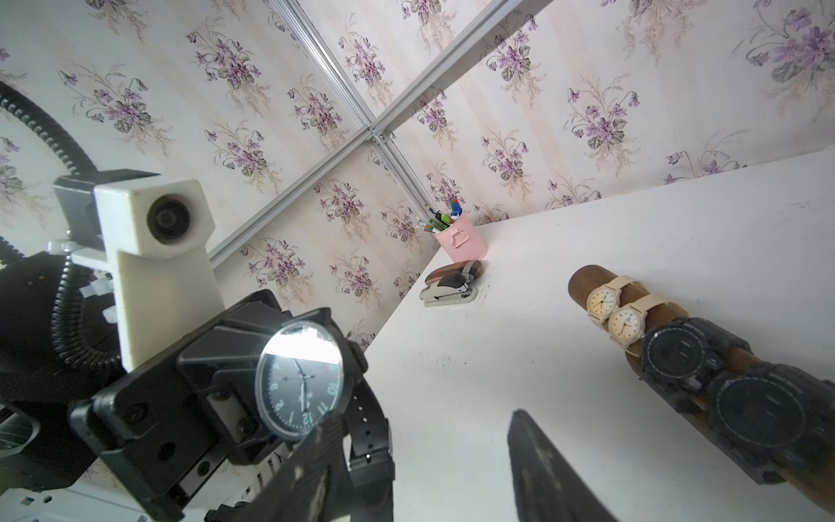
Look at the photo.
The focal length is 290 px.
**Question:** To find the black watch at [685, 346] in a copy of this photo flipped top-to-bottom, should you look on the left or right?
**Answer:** Right.

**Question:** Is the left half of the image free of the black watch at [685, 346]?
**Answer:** Yes.

